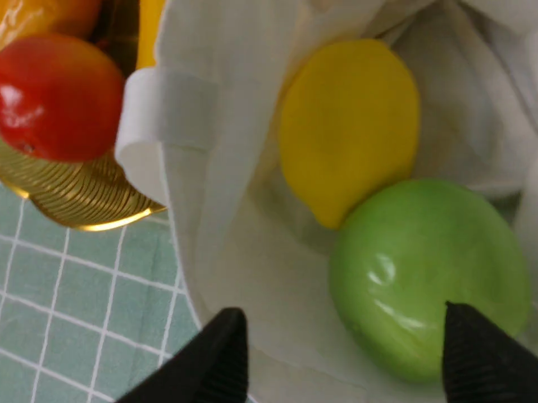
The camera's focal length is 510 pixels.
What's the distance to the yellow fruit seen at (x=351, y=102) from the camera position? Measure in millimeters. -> 212 millimeters.
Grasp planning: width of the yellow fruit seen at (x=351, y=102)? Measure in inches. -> 2.7 inches.
